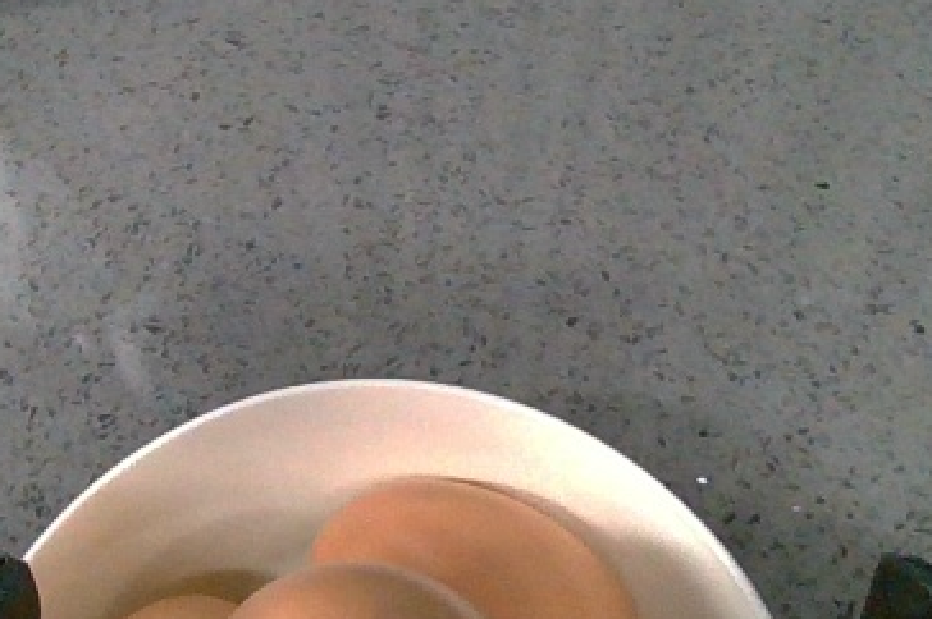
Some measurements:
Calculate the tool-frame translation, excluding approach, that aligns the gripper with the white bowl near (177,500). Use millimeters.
left by 35mm / down by 30mm
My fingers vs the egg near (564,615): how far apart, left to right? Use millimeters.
right by 23mm
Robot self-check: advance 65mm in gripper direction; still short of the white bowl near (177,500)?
no
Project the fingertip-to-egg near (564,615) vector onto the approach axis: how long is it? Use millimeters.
33mm
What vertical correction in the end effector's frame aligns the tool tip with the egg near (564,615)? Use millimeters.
down by 36mm
